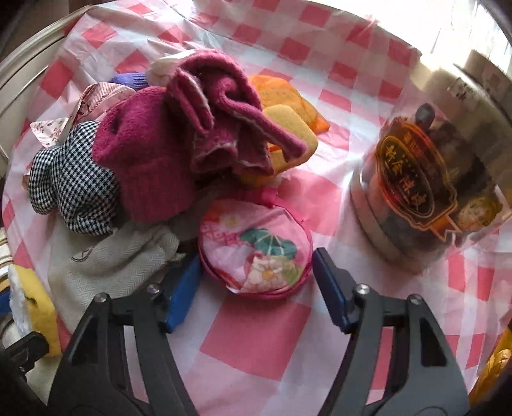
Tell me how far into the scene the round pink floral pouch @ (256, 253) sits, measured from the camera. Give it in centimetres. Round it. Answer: 10 centimetres.
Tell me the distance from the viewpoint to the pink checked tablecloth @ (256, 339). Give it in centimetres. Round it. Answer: 10 centimetres.
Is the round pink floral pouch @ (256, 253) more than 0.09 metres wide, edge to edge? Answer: Nope.
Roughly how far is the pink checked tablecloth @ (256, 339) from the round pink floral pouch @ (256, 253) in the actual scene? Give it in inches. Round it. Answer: 2 inches.
